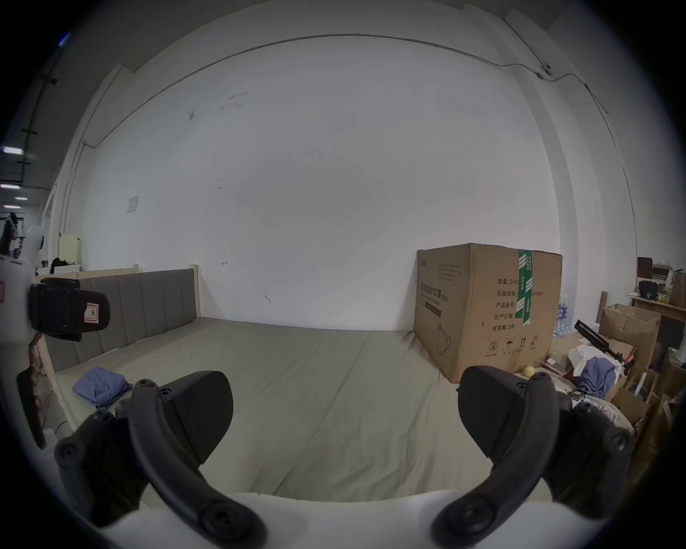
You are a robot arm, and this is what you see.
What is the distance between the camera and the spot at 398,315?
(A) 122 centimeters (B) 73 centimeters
A

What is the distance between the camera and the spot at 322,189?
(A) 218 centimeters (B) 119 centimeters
B

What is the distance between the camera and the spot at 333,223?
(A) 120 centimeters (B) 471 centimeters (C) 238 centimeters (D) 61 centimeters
A

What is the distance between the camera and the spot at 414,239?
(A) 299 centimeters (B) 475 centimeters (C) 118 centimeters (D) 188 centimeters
C

